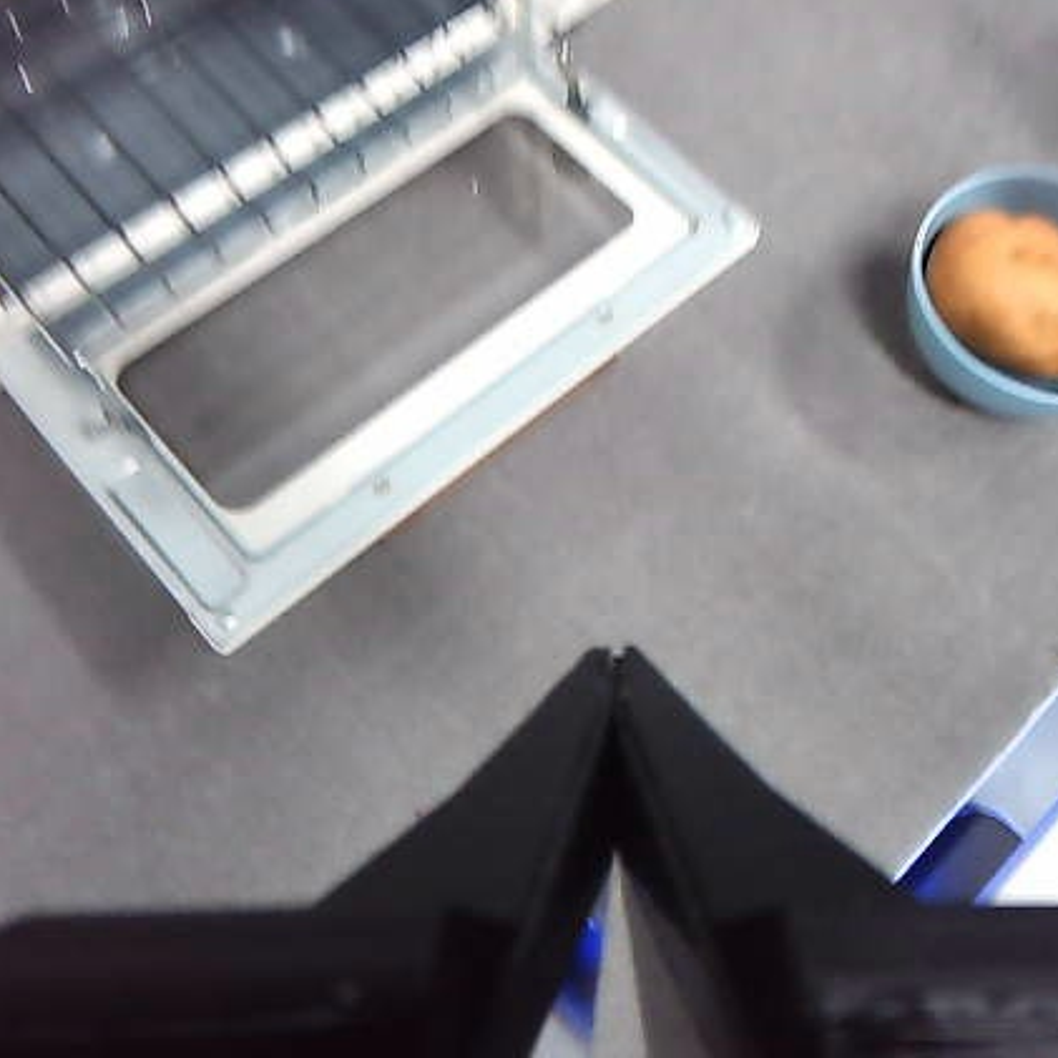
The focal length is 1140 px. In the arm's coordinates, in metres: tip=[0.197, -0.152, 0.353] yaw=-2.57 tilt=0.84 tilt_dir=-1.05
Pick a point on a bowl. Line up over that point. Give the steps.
Bowl: pixel (1046, 295)
Where the gripper would land: (570, 965)
Offset right in the image ≈ 0.206 m
Offset up in the image ≈ 0.267 m
Image right, in the arm's axes = (cos(yaw), sin(yaw)) = (cos(-2.57), sin(-2.57)) = (-0.841, -0.541)
Image up, in the arm's axes = (-sin(yaw), cos(yaw)) = (0.541, -0.841)
Move = offset right × image right + offset up × image up = 0.206 × (-0.841, -0.541) + 0.267 × (0.541, -0.841) = (-0.029, -0.336) m
Target = tip + move = (0.197, -0.152) + (-0.029, -0.336) = (0.168, -0.488) m
Distance to move = √((-0.029)² + (-0.336)²) = 0.337 m
Lined up to begin with (within 0.02 m)? 0.337 ≥ 0.02, so no
